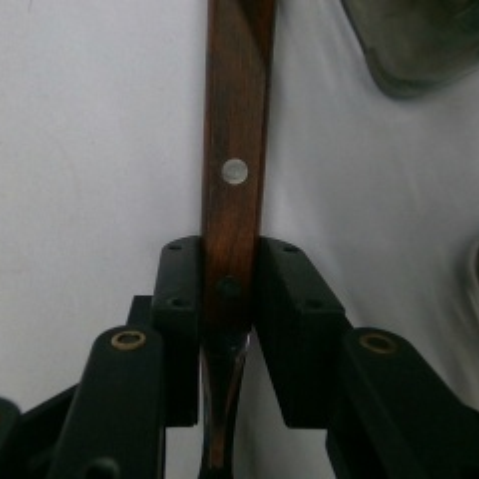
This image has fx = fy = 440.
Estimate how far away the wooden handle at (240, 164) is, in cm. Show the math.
True size ≈ 1.1 cm
Edge pixels: (204, 163), (264, 166)
Size in pixels = √((264 − 204)² + (166 − 163)²) = 60 px
Depth = focal length × true size / size in pixels = 440 × 1.1 / 60 = 8.1 cm
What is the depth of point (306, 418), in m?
0.072
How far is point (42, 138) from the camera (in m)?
0.104
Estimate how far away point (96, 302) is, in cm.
10.6
